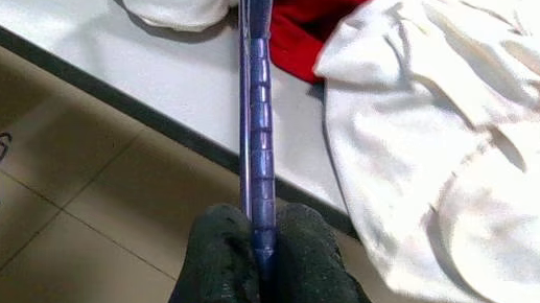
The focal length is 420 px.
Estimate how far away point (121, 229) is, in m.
1.011
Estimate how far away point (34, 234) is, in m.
0.956
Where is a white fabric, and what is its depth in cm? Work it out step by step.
Location: (444, 95)
Endpoints: (440, 1), (440, 301)
Size in pixels = 301 - 1 = 300 px
Real size ≈ 16.9 cm
Depth = focal length × real size / size in pixels = 420 × 16.9 / 300 = 23.7 cm
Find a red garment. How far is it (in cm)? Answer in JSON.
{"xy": [305, 15], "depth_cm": 28.8}
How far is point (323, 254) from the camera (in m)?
0.072
